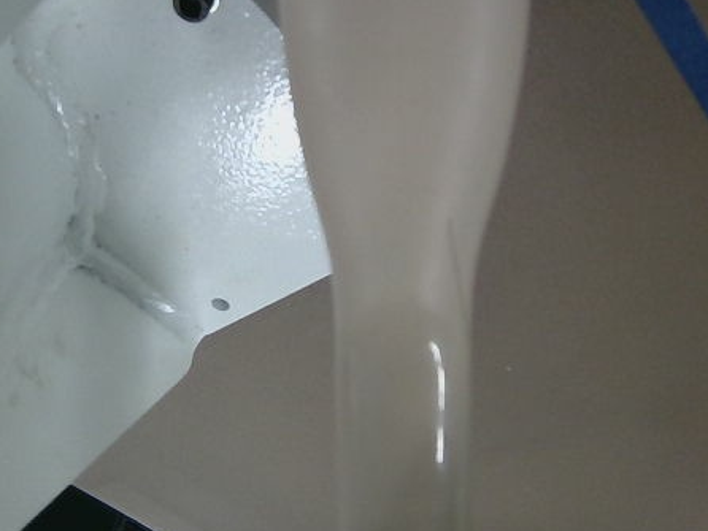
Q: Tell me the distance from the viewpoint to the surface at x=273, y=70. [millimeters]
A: 202 mm
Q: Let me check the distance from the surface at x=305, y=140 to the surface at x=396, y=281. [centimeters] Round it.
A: 4 cm
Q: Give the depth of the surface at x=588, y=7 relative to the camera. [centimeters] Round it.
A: 19 cm
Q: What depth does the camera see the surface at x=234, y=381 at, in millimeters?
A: 338 mm
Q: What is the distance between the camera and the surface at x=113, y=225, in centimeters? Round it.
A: 26 cm
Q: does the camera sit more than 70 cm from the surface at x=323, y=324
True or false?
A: False
